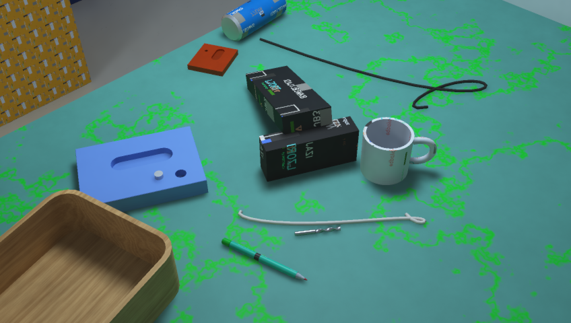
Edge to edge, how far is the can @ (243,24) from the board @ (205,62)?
0.029 m
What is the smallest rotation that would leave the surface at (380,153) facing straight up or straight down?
90°
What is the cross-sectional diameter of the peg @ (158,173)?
0.012 m
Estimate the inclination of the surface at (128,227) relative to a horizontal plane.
90°
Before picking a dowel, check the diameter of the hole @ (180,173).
0.016 m
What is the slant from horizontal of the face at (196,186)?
89°
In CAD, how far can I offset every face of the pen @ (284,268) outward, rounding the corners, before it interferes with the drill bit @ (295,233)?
0.051 m
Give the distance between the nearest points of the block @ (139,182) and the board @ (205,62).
0.165 m
